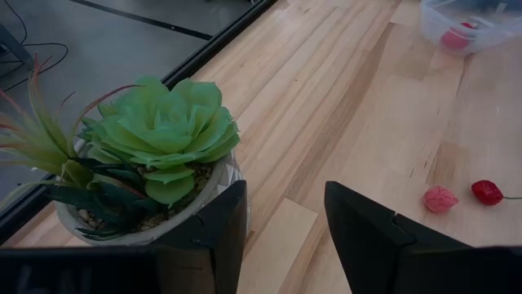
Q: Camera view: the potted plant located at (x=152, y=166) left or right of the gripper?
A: Left
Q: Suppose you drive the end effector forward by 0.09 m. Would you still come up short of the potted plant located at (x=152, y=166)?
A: No
